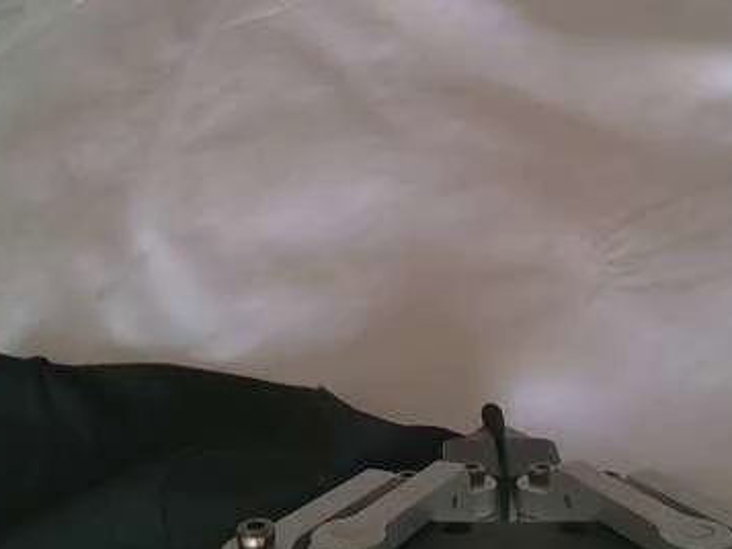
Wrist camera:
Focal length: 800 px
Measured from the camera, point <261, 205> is 43 cm away.
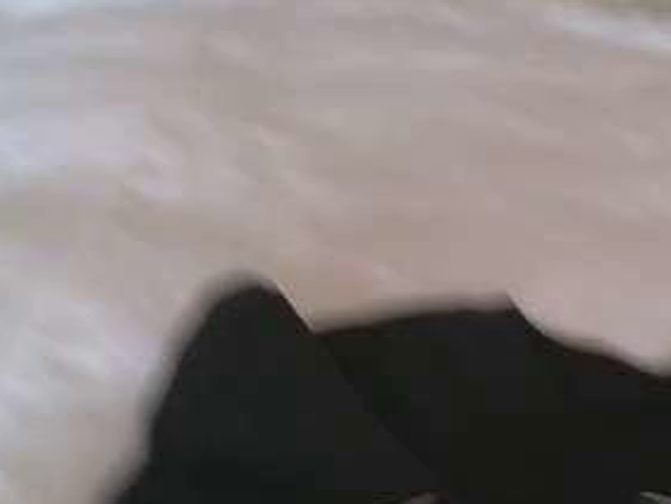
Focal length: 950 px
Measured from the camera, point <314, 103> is 75 cm away.
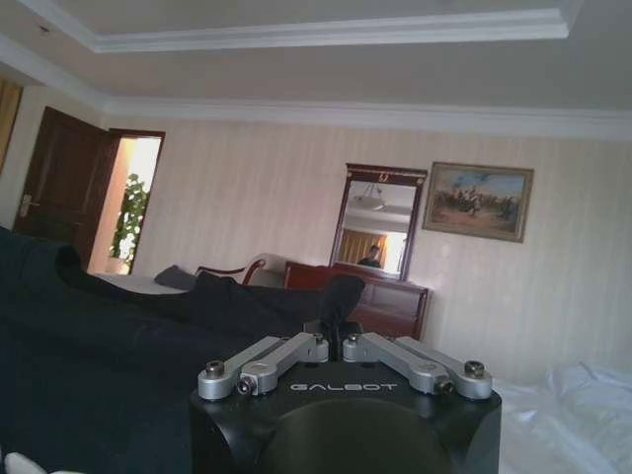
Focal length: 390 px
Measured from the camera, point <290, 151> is 393 cm away.
